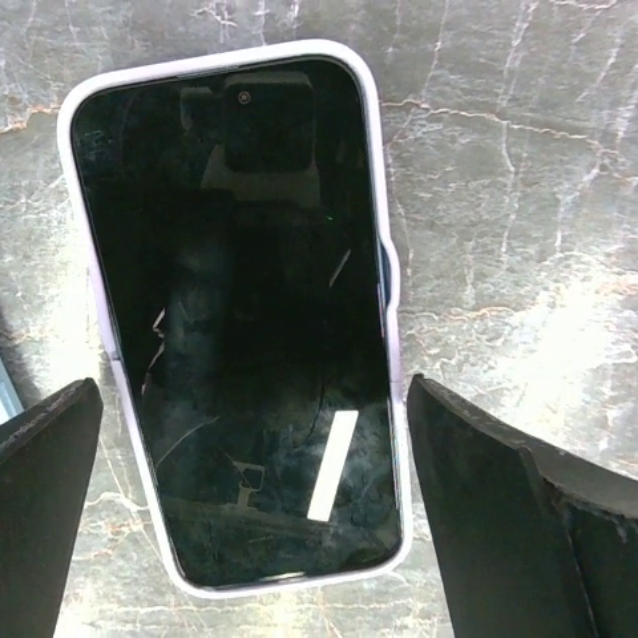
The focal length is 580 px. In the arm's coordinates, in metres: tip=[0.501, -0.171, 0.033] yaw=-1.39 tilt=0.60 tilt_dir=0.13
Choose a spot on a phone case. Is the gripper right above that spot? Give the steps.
Phone case: at (324, 49)
Where the gripper would land: (253, 377)
Error right in the image ≈ 0.016 m
Error up in the image ≈ 0.083 m
Image right, in the arm's axes = (cos(yaw), sin(yaw)) = (cos(-1.39), sin(-1.39)) = (0.180, -0.984)
Image up, in the arm's axes = (-sin(yaw), cos(yaw)) = (0.984, 0.180)
Move = error right * image right + error up * image up = 0.016 * (0.180, -0.984) + 0.083 * (0.984, 0.180) = (0.085, -0.001) m
Goal = tip + move = (0.501, -0.171) + (0.085, -0.001) = (0.586, -0.172) m
Length of the move = sqrt(0.085^2 + (-0.001)^2) = 0.085 m
Lined up (within 0.02 m)? 0.085 >= 0.02, so no
